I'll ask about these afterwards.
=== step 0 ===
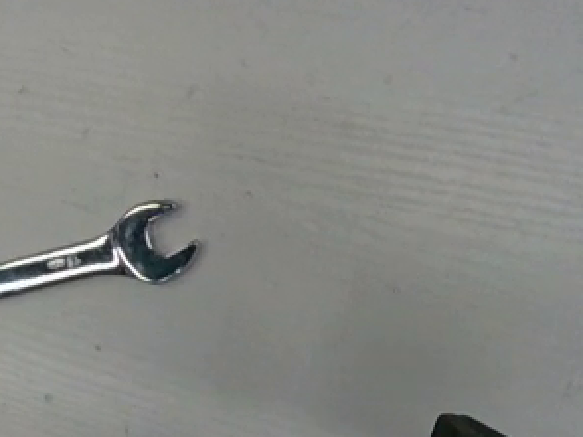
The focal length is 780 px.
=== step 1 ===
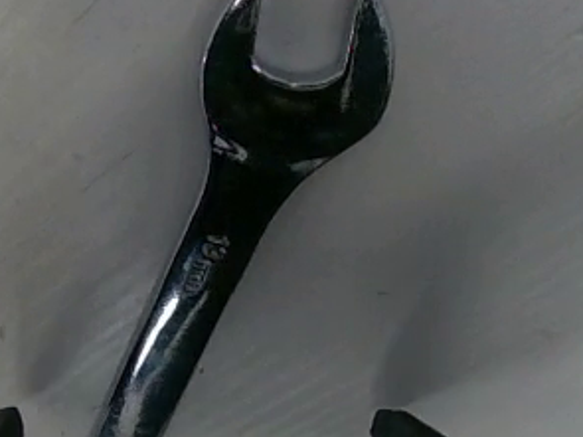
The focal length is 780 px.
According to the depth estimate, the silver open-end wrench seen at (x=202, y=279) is 13.4 cm from the camera.
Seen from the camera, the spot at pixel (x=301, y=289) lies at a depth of 13.8 cm.
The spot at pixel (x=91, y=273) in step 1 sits 13.3 cm from the camera.
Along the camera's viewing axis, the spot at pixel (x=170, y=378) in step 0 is 27.1 cm out.
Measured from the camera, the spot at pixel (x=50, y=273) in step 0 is 27.9 cm away.
